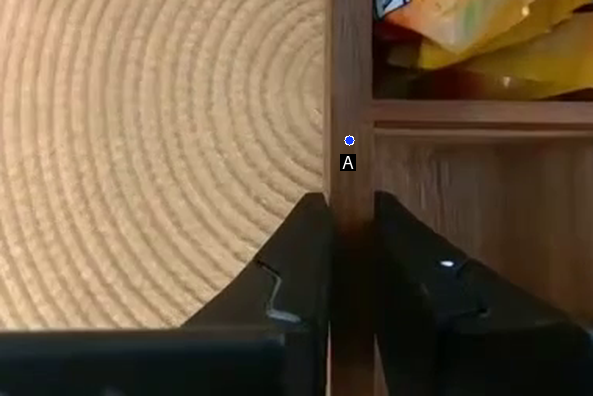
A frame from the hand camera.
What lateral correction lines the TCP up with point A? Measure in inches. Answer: left by 0.1
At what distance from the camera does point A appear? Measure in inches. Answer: 3.8
